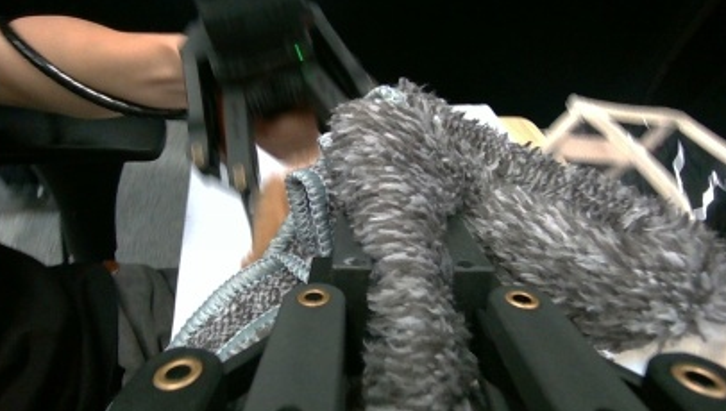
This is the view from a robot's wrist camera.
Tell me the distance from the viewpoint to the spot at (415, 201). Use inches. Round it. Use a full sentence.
Looking through the camera, the spot at (415, 201) is about 3 inches away.
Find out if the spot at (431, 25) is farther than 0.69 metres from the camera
Yes
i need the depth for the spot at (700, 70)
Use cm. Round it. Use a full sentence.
The spot at (700, 70) sits 126 centimetres from the camera.
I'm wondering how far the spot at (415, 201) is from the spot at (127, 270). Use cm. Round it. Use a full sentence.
From the spot at (127, 270) to the spot at (415, 201) it is 51 centimetres.
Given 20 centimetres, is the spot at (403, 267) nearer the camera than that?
Yes
